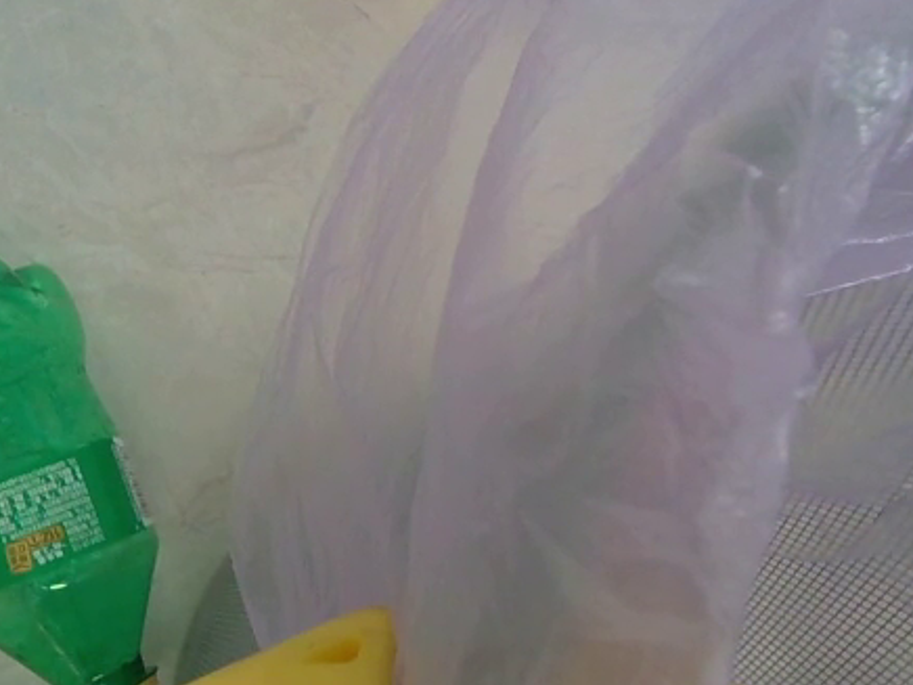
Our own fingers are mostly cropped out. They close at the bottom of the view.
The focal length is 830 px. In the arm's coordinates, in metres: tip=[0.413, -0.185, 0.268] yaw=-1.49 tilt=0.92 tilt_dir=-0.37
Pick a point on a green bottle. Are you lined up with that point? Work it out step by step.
Green bottle: pixel (21, 491)
Going straight down, the gripper lands at: (124, 646)
Gap right in the picture: about -0.038 m
Gap up in the picture: about 0.044 m
Picture right, in the arm's axes = (cos(yaw), sin(yaw)) = (cos(-1.49), sin(-1.49)) = (0.081, -0.997)
Picture up, in the arm's axes = (-sin(yaw), cos(yaw)) = (0.997, 0.081)
Move = gap right * picture right + gap up * picture up = -0.038 * (0.081, -0.997) + 0.044 * (0.997, 0.081) = (0.041, 0.041) m
Target = tip + move = (0.413, -0.185) + (0.041, 0.041) = (0.454, -0.144) m
Length of the move = sqrt(0.041^2 + 0.041^2) = 0.058 m
Lined up (within 0.02 m)? 0.058 >= 0.02, so no
